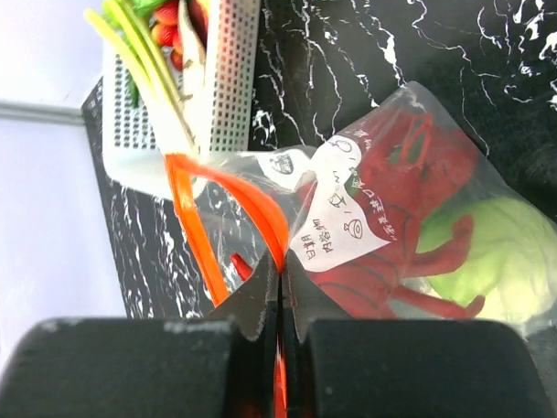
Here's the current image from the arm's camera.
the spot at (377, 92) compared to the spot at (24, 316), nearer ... The spot at (377, 92)
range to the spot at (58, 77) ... 76.8 centimetres
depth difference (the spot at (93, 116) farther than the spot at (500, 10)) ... 53.7 centimetres
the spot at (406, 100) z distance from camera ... 35.2 centimetres
